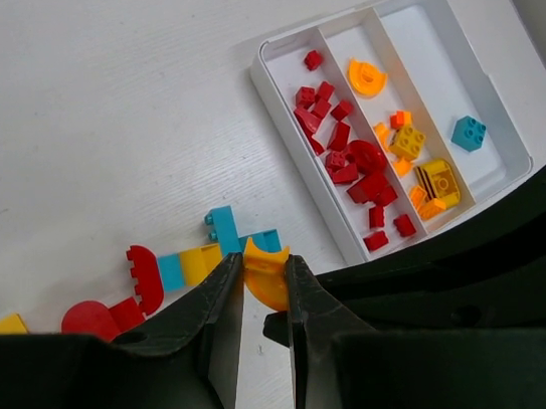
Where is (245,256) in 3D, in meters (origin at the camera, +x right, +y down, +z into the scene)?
(-0.010, 0.019, 0.140)

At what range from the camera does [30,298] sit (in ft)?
1.179

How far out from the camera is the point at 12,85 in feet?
1.253

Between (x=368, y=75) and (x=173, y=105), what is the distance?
230 millimetres

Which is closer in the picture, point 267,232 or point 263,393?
point 267,232

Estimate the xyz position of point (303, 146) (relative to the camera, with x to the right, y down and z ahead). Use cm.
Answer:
(3.1, -5.9, 40.6)

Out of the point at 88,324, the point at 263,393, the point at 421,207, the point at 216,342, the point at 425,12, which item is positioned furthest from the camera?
the point at 425,12

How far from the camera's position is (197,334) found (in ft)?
0.248

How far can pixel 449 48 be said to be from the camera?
515 millimetres

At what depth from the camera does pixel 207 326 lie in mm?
80

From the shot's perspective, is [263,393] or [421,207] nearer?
[263,393]

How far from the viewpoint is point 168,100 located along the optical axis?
1.375 ft

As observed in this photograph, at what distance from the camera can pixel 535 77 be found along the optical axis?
56.2 centimetres

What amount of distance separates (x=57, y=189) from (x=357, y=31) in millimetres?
384

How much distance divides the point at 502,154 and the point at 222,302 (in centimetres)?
53.1

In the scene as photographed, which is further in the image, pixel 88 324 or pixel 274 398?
pixel 274 398

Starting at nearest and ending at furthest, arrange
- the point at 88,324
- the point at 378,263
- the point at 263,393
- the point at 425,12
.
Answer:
the point at 378,263
the point at 88,324
the point at 263,393
the point at 425,12

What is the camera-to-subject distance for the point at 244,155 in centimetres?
43.2

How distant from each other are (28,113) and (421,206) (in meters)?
0.427

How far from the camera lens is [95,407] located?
1.51 inches

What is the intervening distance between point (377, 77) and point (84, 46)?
0.324 m

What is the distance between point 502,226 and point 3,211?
1.321 ft

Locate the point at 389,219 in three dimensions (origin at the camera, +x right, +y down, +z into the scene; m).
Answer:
(0.136, 0.018, 0.455)
